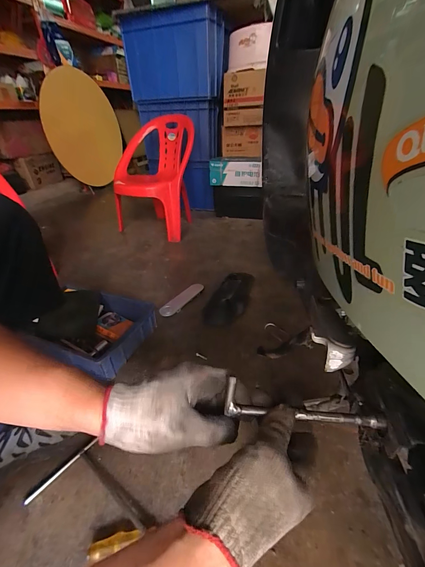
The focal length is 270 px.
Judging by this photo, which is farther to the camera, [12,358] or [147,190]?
[147,190]

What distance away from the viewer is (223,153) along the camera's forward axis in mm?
1723

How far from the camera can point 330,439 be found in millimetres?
517

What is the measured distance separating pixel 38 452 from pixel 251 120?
1.65m

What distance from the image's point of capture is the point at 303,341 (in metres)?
0.57

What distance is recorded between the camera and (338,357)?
214 mm

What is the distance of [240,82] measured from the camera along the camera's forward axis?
1371mm

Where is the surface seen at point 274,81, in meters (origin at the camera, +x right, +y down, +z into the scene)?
(0.189, -0.617, 0.812)

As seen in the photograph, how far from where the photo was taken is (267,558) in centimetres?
37.8

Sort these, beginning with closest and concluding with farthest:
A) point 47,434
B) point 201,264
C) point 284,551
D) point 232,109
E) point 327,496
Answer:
point 284,551 < point 327,496 < point 47,434 < point 201,264 < point 232,109

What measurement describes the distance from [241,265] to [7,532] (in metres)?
0.99

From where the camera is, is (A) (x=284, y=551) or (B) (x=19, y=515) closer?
(A) (x=284, y=551)

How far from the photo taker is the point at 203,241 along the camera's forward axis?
58.24 inches

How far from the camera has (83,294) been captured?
80.2 centimetres

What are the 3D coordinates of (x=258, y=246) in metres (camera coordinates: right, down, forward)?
(0.241, -0.191, 1.387)

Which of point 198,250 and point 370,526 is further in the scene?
point 198,250

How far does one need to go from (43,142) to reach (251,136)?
5.853ft

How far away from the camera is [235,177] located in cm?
154.4

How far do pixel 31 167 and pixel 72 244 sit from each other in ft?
4.16

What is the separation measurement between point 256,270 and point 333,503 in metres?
0.81

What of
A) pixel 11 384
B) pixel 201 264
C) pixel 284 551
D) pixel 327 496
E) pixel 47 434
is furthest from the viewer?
pixel 201 264

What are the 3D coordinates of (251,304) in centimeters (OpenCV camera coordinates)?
(13.2, 7.1, 90.3)

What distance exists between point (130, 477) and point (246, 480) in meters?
0.39
